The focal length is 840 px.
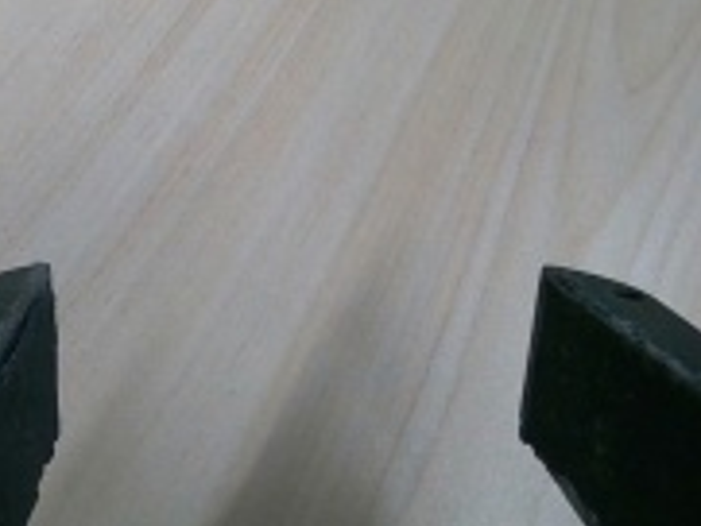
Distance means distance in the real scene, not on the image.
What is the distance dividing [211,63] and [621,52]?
0.279 feet

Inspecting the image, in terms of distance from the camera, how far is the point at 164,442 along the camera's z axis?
0.404 feet

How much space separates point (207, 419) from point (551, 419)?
0.055 meters

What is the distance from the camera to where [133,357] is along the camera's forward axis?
12.7cm

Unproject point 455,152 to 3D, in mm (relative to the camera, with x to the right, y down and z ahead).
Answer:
(18, -20, 159)

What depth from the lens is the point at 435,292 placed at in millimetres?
147

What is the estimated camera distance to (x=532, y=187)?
16.1cm

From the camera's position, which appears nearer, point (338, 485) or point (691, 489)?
point (691, 489)

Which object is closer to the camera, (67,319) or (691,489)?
(691,489)

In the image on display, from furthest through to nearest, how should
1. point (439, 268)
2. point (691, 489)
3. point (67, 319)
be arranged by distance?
point (439, 268) > point (67, 319) > point (691, 489)

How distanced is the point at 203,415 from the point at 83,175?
0.045 meters

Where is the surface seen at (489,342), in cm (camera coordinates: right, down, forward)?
(2.3, 1.3, 14.6)

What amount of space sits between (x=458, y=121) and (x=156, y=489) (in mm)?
88

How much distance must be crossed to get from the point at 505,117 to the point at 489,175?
14 millimetres

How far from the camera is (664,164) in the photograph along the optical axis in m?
0.172

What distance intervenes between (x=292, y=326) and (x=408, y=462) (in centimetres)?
2.8

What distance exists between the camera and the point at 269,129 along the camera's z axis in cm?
15.0

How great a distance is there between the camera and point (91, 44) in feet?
0.482

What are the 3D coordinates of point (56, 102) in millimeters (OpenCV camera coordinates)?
(-51, -28, 140)

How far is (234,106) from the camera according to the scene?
0.150 meters

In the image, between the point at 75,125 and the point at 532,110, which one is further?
the point at 532,110

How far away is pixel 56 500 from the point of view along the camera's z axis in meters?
0.115

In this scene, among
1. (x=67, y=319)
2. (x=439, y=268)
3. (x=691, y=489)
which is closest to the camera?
(x=691, y=489)
